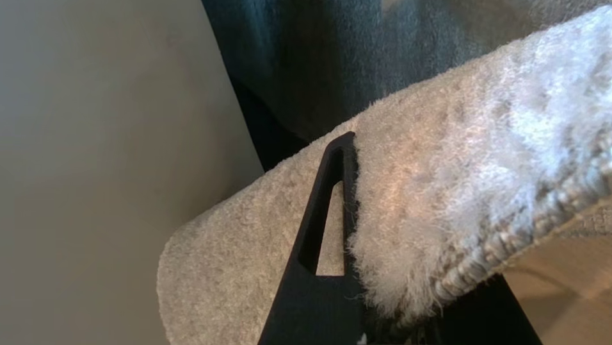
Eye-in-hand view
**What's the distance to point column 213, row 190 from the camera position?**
288 millimetres.

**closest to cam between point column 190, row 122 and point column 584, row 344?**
Point column 190, row 122.

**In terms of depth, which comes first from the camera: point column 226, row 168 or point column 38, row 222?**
Point column 38, row 222.

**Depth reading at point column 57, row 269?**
234 millimetres.

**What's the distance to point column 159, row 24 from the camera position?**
214 millimetres.

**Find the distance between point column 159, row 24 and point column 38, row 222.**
115 millimetres.

